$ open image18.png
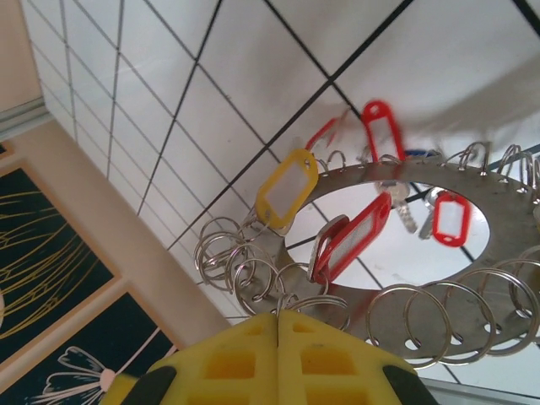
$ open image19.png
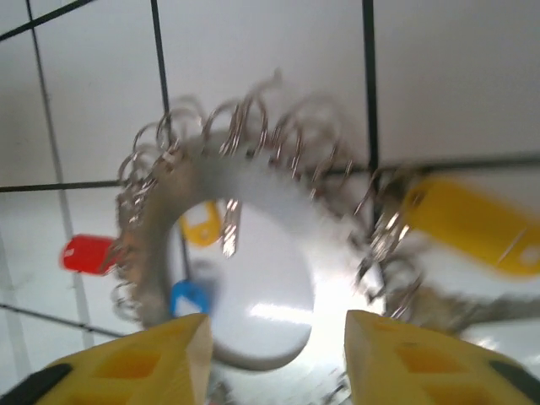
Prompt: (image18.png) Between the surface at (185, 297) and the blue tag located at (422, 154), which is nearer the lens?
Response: The blue tag located at (422, 154)

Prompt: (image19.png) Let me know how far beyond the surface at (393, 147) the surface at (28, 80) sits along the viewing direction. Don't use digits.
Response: Four inches

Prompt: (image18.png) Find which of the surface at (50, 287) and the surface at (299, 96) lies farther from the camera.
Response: The surface at (50, 287)

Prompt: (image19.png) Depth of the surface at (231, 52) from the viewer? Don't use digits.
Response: Six inches

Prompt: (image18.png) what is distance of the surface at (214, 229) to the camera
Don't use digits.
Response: Twenty inches

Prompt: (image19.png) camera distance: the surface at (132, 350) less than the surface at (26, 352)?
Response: Yes

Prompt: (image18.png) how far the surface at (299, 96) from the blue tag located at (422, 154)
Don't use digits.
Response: Four inches

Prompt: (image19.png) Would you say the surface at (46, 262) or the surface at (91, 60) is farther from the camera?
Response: The surface at (46, 262)

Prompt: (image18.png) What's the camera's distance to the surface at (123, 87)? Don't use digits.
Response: Seventeen inches

